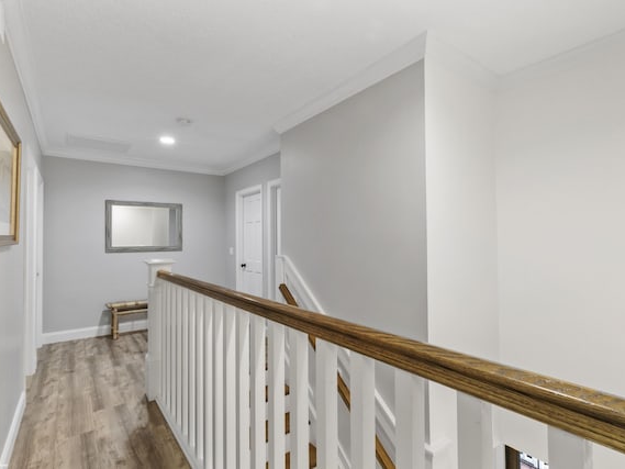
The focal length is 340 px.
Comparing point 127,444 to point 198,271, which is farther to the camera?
point 198,271

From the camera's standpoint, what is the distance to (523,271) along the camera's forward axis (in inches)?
89.7

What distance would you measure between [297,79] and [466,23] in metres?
1.12

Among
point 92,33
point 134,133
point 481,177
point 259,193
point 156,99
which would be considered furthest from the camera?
point 259,193

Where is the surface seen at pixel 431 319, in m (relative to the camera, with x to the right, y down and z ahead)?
(0.67, 0.48, 1.93)

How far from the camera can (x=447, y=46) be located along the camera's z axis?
2.02 meters

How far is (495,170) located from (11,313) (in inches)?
129

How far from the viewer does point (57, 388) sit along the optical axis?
289cm

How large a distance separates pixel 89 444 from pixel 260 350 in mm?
1725

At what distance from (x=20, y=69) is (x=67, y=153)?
225 centimetres

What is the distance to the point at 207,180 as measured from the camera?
5268 mm

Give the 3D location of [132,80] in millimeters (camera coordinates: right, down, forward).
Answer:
(-1276, -1089, 2430)

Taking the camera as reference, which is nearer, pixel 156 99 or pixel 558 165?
pixel 558 165

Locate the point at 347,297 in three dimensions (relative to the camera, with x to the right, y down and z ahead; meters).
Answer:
(0.26, 0.45, 2.49)

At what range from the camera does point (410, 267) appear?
2032 mm

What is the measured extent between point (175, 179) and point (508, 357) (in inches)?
179

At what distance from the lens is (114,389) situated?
2.86 metres

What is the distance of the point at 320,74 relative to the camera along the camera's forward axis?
2.36m

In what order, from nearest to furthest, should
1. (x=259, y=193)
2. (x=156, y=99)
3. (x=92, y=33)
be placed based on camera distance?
(x=92, y=33)
(x=156, y=99)
(x=259, y=193)

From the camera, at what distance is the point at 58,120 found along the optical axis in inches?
125

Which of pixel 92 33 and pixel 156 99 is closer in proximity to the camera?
pixel 92 33

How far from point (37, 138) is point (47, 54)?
6.06ft

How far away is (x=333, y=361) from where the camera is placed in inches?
35.7
